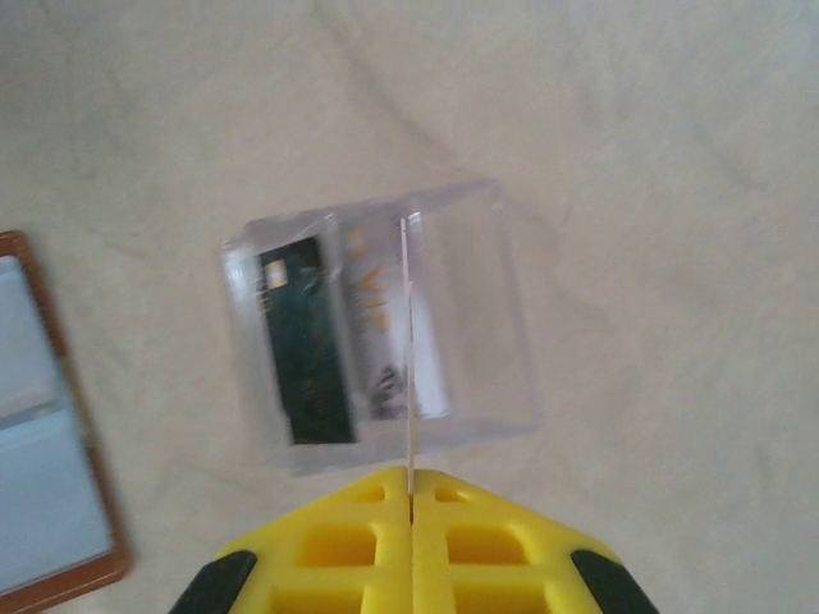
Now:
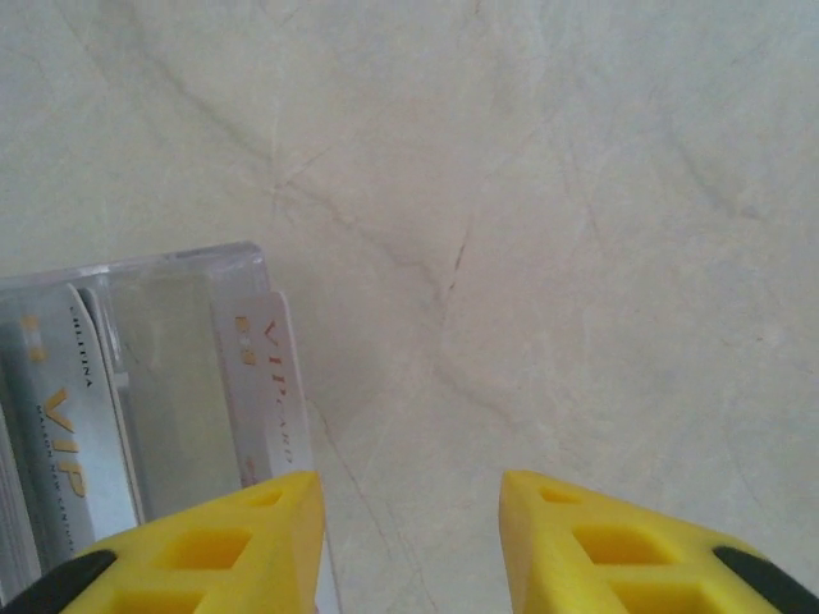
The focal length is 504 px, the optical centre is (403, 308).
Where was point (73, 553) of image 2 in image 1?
[371, 371]
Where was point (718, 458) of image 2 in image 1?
[755, 361]
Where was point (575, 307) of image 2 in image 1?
[644, 250]
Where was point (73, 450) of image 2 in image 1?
[382, 303]
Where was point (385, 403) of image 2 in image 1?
[524, 311]
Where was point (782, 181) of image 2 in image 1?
[784, 163]
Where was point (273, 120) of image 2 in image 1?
[449, 130]
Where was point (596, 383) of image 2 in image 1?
[662, 302]
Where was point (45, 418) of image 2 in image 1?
[358, 290]
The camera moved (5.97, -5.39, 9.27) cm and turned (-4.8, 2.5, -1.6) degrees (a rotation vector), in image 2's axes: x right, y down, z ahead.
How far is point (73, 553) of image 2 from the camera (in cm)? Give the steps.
Same point in image 1: (371, 371)
Lens distortion: small
Corrected for the turn = (371, 371) rotated by (4.8, -2.5, 1.6) degrees = (348, 327)
Parallax in x = 348 − 73 = 275 px
Pixels from centre = 348 − 403 = -55 px
Depth = (focal length × move right − pixels from centre × move ahead) ÷ parallax = (504 × 5.97 − (-55) × 9.27) ÷ 275 = (3008.88 − (-509.85)) ÷ 275 = 3518.73 ÷ 275 = 12.8 cm
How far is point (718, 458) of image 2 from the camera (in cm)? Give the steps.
Same point in image 1: (755, 361)
Lens distortion: small
Corrected for the turn = (755, 361) rotated by (4.8, -2.5, 1.6) degrees = (720, 327)
Parallax in y = 327 − 458 = -131 px
Pixels from centre = 327 − 308 = 19 px
Depth = (focal length × move down − pixels from centre × move ahead) ÷ parallax = (504 × (-5.39) − 19 × 9.27) ÷ (-131) = (-2716.56 − 176.13) ÷ (-131) = -2892.69 ÷ (-131) = 22.1 cm
